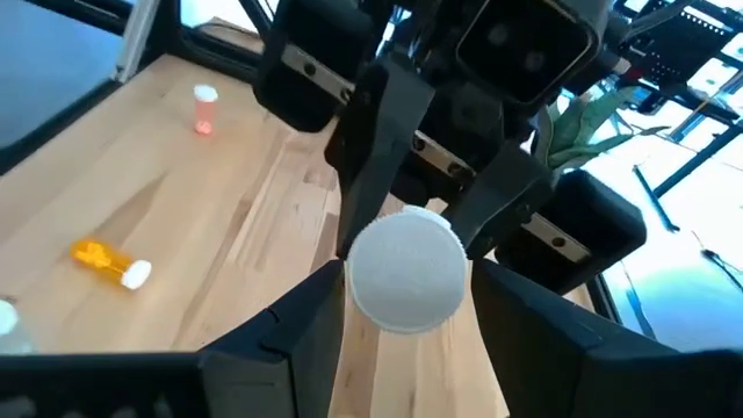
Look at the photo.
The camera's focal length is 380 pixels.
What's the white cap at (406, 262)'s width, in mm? about 29mm
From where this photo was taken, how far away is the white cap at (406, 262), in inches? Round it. about 4in
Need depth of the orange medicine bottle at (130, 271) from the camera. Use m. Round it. about 0.33m
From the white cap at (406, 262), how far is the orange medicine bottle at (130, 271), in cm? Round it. about 33cm
